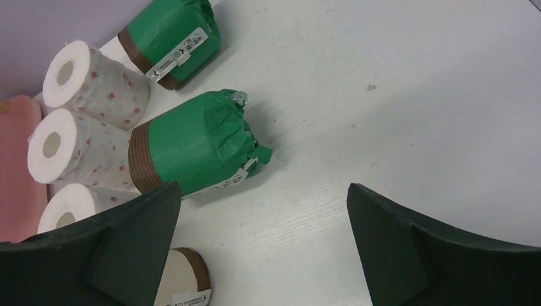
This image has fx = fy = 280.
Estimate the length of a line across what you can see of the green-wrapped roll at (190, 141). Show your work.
Real size ≈ 10.6 cm
Edge pixels: (176, 108), (212, 188)
Apparent size = √((212 − 176)² + (188 − 108)²) = 88 px
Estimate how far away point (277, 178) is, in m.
0.36
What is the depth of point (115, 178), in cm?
43.3
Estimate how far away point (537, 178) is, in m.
0.25
